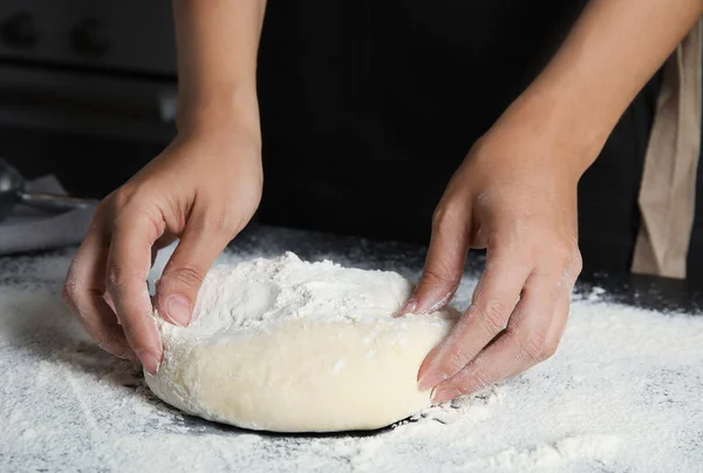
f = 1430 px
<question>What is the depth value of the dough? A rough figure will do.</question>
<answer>86 cm.</answer>
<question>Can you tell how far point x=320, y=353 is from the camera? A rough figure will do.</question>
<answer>86 cm.</answer>
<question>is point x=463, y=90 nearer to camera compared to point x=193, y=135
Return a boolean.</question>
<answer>False</answer>
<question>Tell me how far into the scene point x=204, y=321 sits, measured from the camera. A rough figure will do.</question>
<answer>90 cm.</answer>
